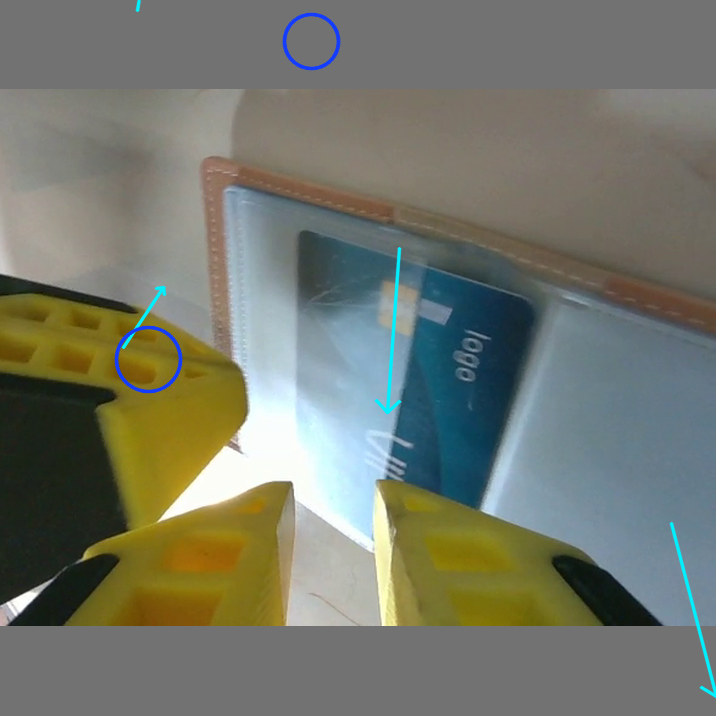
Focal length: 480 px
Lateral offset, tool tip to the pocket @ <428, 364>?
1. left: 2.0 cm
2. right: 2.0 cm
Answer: 2. right: 2.0 cm
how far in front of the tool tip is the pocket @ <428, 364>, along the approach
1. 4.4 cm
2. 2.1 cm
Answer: 2. 2.1 cm
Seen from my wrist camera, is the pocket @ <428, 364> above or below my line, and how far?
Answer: Up: 1.9 cm
